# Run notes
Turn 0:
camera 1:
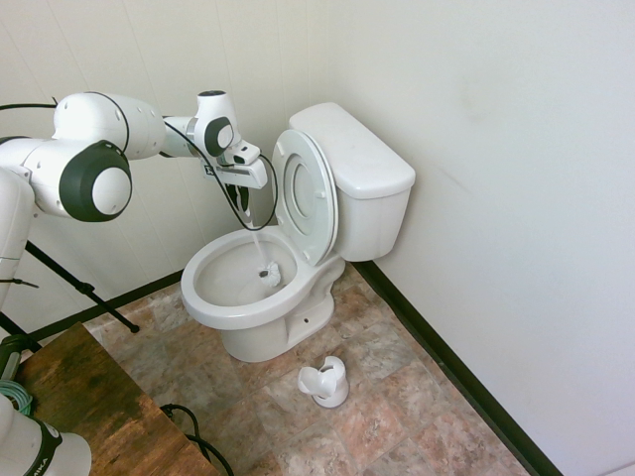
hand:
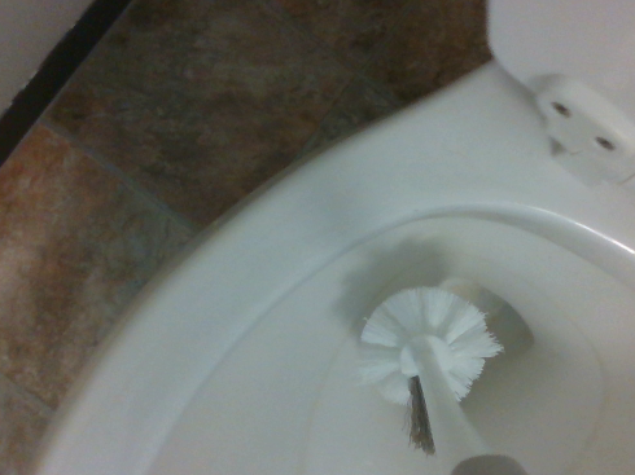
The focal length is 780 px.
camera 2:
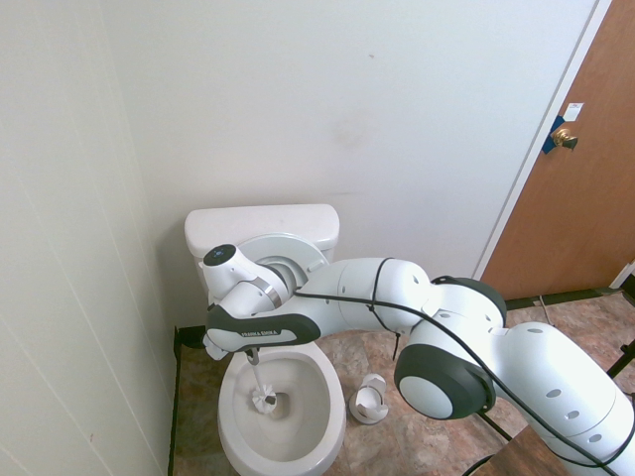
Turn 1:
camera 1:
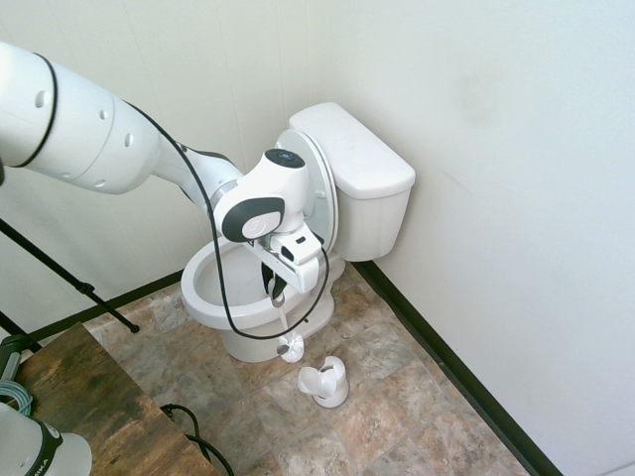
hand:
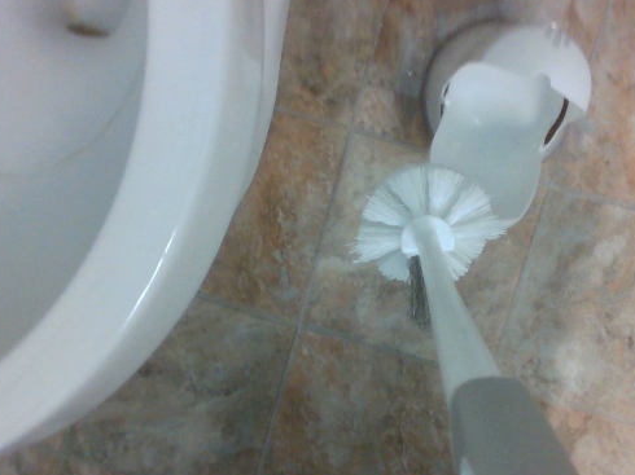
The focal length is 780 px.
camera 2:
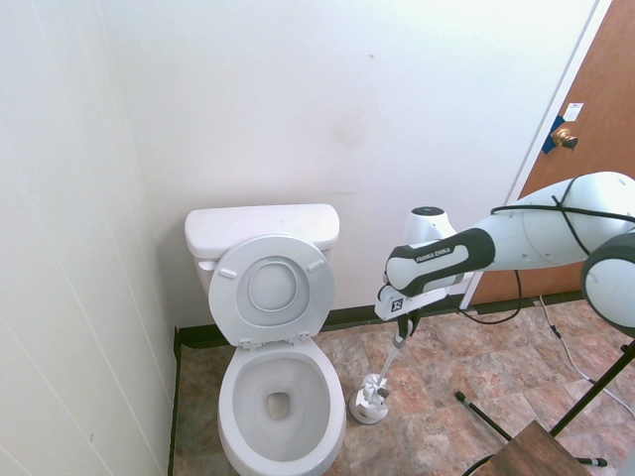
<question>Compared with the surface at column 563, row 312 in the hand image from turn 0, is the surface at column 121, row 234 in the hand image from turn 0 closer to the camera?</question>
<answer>No.</answer>
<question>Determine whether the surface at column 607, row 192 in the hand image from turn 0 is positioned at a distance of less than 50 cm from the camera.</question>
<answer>Yes.</answer>
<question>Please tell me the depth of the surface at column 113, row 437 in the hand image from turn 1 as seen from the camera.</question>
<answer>61.3 cm.</answer>
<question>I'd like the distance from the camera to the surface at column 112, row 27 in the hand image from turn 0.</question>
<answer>66.4 cm.</answer>
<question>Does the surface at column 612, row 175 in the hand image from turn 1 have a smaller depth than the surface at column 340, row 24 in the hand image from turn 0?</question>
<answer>Yes.</answer>
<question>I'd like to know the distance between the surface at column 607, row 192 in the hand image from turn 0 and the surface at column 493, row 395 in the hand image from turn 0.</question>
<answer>24.1 cm.</answer>
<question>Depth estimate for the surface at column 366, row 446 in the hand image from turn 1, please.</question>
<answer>60.0 cm.</answer>
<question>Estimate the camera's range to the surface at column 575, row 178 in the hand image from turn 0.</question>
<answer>32.1 cm.</answer>
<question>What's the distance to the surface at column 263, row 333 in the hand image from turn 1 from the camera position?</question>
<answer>59.7 cm.</answer>
